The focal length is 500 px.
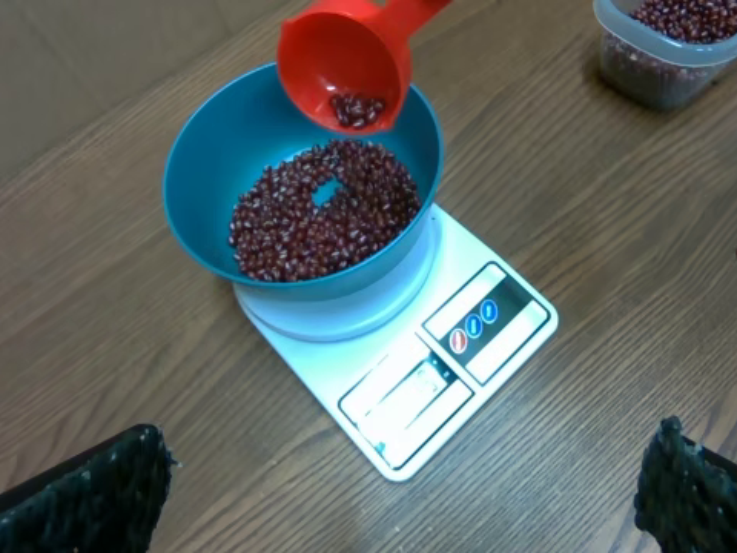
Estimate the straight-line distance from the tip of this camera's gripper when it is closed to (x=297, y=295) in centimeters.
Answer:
19.0

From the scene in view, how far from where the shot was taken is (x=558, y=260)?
35.1 cm

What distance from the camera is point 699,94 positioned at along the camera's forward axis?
15.54 inches

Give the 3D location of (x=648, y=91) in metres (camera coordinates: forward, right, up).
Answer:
(0.378, 0.223, 0.148)

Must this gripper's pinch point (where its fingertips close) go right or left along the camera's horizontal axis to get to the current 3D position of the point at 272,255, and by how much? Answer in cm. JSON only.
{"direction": "left", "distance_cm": 6.7}

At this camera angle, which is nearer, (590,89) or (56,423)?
(56,423)

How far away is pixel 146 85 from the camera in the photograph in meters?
0.509

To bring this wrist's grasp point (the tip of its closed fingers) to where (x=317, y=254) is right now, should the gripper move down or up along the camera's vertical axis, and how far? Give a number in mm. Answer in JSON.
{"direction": "up", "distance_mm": 48}

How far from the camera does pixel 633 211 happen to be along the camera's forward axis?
1.175 ft

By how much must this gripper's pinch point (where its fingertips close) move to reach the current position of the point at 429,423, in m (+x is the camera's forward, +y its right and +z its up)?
(0.207, 0.030, -0.056)

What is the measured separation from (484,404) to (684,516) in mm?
242

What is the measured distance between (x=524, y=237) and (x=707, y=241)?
0.427 ft

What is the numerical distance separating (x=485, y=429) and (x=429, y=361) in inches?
2.18

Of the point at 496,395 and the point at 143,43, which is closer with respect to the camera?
the point at 496,395

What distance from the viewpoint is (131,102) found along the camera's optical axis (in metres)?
0.502

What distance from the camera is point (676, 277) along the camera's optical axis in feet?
1.083

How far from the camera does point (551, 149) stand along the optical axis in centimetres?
39.5

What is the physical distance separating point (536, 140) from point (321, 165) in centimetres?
17.9

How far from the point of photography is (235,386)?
1.156 ft

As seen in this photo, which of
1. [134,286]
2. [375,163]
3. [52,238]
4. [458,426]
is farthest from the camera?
[52,238]

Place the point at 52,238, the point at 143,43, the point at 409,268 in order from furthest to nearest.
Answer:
1. the point at 143,43
2. the point at 52,238
3. the point at 409,268

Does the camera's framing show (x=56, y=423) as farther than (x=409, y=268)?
Yes

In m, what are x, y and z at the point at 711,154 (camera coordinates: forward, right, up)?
(0.368, 0.270, 0.096)

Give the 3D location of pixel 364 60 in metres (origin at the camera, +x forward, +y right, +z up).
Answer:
(0.236, -0.001, 0.102)

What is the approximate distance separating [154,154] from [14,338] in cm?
18.6

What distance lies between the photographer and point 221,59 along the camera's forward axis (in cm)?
51.0

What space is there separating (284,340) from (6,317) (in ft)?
0.783
